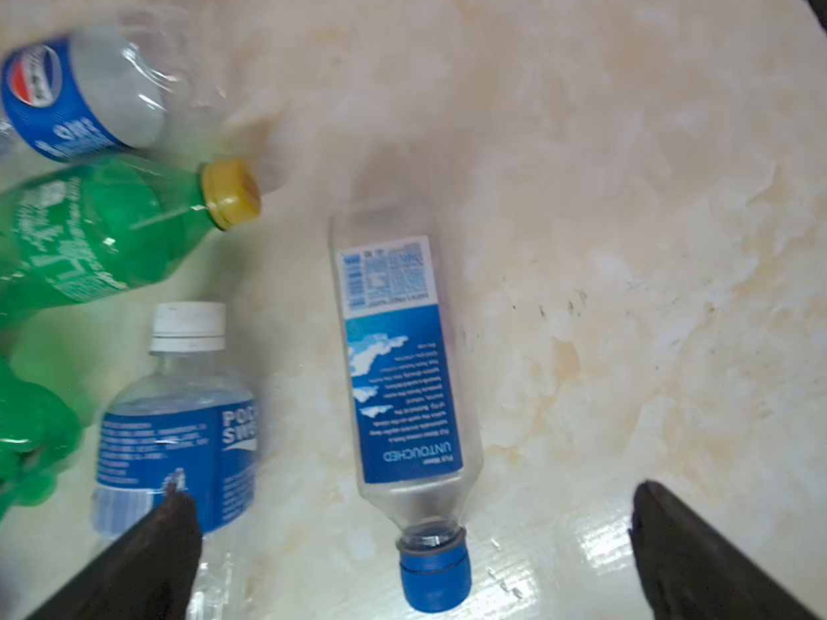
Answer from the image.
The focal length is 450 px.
Operator: In OpenGL-style texture coordinates with v = 0 at the bottom of the image, which has the greater v, the labelled bottle @ (416, 436) or the green bottle @ (94, 229)?
Robot: the green bottle
Operator: Is the green bottle @ (94, 229) lost if only the left half of the frame is kept?
Robot: no
Operator: If the image were rotated by four quarter turns, would the green bottle @ (94, 229) sit on the left or right?
Robot: left
